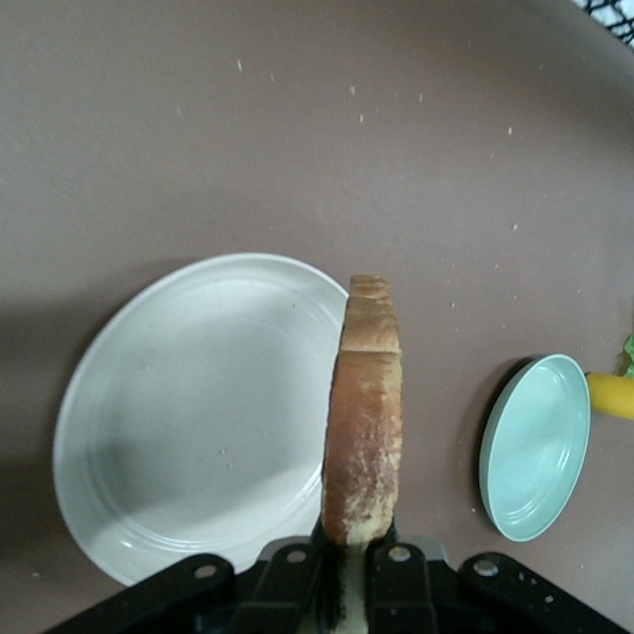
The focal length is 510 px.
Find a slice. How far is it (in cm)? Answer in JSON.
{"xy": [362, 412], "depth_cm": 11.4}
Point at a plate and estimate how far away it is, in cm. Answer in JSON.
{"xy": [163, 436], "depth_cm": 27.4}
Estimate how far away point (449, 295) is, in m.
0.448
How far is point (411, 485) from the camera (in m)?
0.445
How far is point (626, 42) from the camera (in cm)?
61.7
